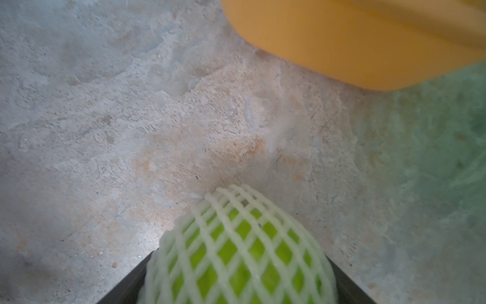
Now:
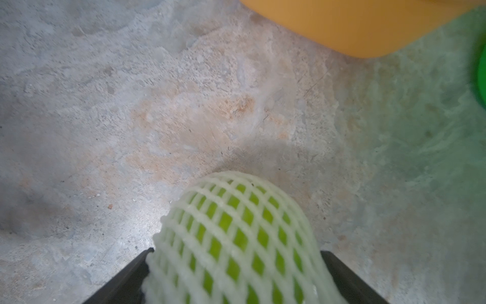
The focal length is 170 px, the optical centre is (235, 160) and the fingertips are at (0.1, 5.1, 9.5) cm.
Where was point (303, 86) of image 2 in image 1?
[317, 122]
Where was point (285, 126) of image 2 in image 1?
[300, 167]
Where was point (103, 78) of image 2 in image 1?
[101, 128]
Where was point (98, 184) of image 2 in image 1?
[100, 241]
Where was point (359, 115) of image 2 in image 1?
[381, 149]
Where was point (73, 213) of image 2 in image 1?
[75, 275]
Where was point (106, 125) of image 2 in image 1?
[106, 177]
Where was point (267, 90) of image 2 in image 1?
[278, 129]
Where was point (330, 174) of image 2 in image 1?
[353, 216]
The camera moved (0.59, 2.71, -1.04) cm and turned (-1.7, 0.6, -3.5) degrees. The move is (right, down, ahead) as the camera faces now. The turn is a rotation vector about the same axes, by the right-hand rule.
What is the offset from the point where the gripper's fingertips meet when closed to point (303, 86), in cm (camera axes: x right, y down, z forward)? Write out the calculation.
Match in image 1: (317, 122)
Lens distortion: small
Corrected for the turn = (317, 122) rotated by (1.7, -0.6, 3.5) degrees = (318, 122)
Shift in y = 122 - 86 = 36 px
Pixels from centre = 122 - 160 = -38 px
Depth = (focal length · move down - pixels from centre · move ahead) / shift = (170 · 2.71 - (-38) · (-1.04)) / 36 = (460.7 - 39.52) / 36 = 421.18 / 36 = 11.7 cm
Right of the camera ≈ 4.7 cm
Down from the camera ≈ -4.8 cm
From the fingertips = (right, down, depth) - fingertips = (4.7, -4.8, 11.7) - (0.1, 5.1, 9.5) = (4.6, -9.9, 2.2) cm
Between the fingers? no
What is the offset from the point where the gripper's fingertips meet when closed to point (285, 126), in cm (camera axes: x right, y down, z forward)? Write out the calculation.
Match in image 1: (300, 167)
Lens distortion: small, but non-square pixels can throw off triangulation
Estimated depth ≈ 12.8 cm
Right of the camera ≈ 3.7 cm
Down from the camera ≈ -2.4 cm
From the fingertips = (right, down, depth) - fingertips = (3.7, -2.4, 12.8) - (0.1, 5.1, 9.5) = (3.6, -7.5, 3.3) cm
Between the fingers? no
